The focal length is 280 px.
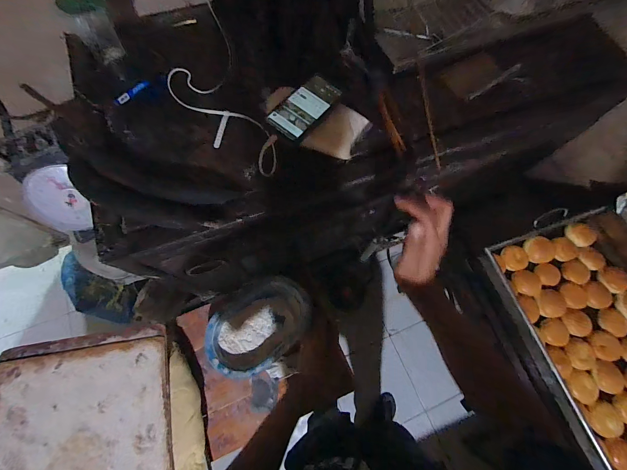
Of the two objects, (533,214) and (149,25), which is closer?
(149,25)

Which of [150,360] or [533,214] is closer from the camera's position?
[150,360]

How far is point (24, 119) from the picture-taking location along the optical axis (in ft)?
2.322

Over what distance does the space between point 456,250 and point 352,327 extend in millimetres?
550

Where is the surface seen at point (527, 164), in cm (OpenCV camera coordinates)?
(69.7, -22.9, 90.0)

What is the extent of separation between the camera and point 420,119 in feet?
1.844

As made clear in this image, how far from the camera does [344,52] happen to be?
0.554 metres

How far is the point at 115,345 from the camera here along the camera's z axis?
0.775 meters

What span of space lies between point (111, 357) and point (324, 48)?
0.945 meters

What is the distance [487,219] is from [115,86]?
119.3 cm

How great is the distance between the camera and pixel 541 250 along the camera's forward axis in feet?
3.060

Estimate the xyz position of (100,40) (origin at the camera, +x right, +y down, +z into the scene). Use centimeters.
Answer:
(-44.1, -40.3, 57.3)

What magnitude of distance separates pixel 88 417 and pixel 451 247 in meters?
1.282

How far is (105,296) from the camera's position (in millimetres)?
1369

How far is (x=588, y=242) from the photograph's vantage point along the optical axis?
36.26 inches

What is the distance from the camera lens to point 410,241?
37.2 cm

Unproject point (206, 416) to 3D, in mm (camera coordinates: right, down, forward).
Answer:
(-326, 555, 845)

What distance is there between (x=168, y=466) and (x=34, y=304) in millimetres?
1295

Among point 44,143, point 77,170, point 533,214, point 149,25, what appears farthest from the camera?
point 533,214

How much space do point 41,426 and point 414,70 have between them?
1.245 meters

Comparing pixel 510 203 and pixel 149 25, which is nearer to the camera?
pixel 149 25

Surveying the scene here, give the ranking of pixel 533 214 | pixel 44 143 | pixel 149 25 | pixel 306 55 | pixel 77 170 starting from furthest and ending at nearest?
pixel 533 214 → pixel 44 143 → pixel 149 25 → pixel 306 55 → pixel 77 170

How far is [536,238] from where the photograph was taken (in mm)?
935
